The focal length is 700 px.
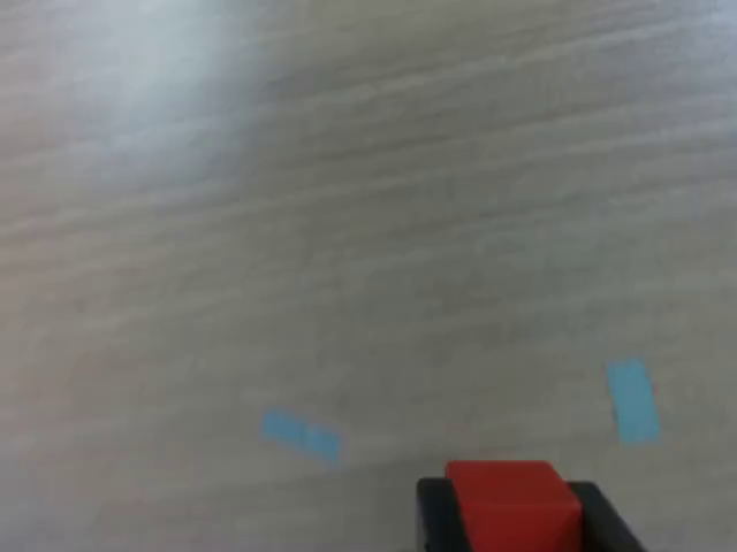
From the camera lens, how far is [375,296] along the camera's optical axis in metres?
0.194

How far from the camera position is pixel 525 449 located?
7.87 inches

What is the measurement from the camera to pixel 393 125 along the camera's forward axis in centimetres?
18.6

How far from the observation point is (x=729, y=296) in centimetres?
19.1

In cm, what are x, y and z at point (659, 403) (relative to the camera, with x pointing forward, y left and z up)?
(19.7, -8.1, -3.5)

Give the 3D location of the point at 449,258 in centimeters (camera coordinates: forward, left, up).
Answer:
(19.1, -2.2, 0.5)

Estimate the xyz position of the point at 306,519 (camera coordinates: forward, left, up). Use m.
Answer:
(0.206, 0.018, -0.070)

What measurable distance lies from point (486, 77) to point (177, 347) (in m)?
0.111

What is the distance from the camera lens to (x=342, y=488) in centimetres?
20.4

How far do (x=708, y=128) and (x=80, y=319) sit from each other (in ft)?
0.577

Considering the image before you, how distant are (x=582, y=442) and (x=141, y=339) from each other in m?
0.127

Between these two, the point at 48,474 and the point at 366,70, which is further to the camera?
the point at 48,474

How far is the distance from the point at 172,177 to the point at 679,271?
13.9 cm

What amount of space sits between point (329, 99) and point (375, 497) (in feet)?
0.369

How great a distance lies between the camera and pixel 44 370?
200 mm

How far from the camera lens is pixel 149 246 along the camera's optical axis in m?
0.193

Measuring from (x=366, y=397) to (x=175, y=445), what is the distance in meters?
0.057

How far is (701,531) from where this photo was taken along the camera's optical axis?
203mm

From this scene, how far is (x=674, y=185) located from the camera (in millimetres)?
186
